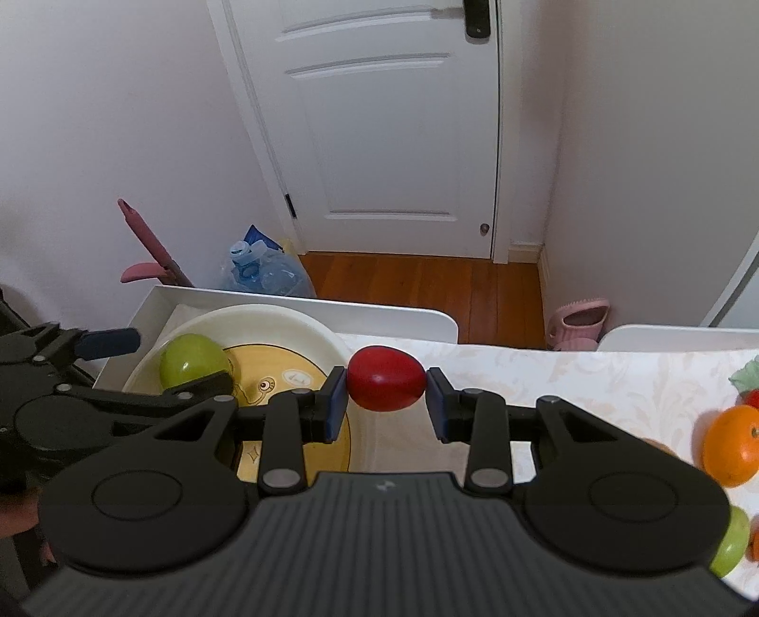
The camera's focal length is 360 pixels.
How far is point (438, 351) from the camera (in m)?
0.247
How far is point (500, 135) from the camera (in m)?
0.958
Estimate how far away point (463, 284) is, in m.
1.303
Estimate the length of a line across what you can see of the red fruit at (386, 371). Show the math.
Actual size ~ 2.6 cm
Opposite edges: (386, 347), (386, 411)
Size in pixels = 411 - 347 = 64 px
